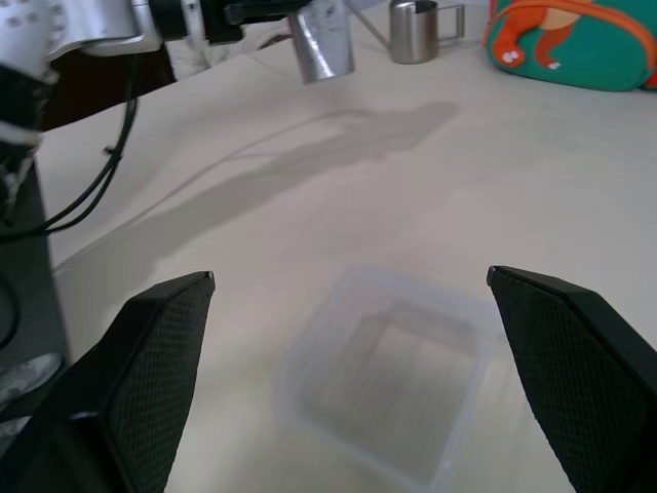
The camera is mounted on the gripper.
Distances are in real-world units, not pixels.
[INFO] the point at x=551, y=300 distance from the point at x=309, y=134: 44.6 centimeters
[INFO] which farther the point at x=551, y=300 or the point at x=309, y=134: the point at x=309, y=134
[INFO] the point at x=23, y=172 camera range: 29.8 centimeters
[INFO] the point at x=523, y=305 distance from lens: 8.8 centimeters
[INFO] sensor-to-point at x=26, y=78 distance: 26.9 centimeters
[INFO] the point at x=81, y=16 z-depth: 27.2 centimeters
